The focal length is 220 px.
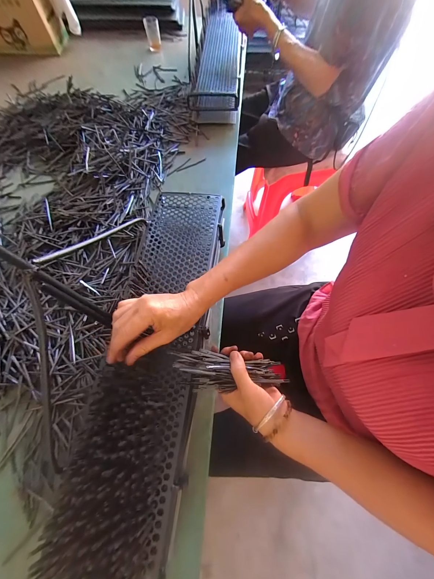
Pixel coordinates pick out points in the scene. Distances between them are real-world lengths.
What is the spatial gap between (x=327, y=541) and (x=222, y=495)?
393mm

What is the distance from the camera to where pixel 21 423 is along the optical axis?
375 millimetres

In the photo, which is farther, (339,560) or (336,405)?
(339,560)

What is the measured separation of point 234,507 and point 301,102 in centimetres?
135.6

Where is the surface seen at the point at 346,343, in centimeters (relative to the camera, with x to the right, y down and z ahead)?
(15.6, 6.7, 25.4)

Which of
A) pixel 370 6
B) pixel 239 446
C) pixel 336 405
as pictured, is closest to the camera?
pixel 336 405

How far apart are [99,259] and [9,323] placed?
0.687 feet

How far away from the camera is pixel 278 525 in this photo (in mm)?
694

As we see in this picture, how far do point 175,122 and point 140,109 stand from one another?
128mm

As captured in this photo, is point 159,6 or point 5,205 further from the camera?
point 159,6

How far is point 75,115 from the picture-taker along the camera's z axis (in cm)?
68.7

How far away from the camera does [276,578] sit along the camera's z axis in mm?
665

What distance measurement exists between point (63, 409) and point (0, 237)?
45.3cm

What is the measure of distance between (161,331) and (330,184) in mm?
299

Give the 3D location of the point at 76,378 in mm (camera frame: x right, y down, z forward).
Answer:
(-257, 166, 397)

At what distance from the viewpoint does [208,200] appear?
475mm

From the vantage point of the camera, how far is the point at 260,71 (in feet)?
6.195

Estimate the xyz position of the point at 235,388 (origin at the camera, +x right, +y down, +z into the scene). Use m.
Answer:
(0.027, 0.141, 0.298)

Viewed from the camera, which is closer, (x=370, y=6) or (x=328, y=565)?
(x=370, y=6)

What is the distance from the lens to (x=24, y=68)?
3.113 feet

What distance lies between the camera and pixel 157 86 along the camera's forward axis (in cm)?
87.5

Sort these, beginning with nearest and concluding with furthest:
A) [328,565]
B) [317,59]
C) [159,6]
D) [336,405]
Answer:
[336,405] → [317,59] → [328,565] → [159,6]
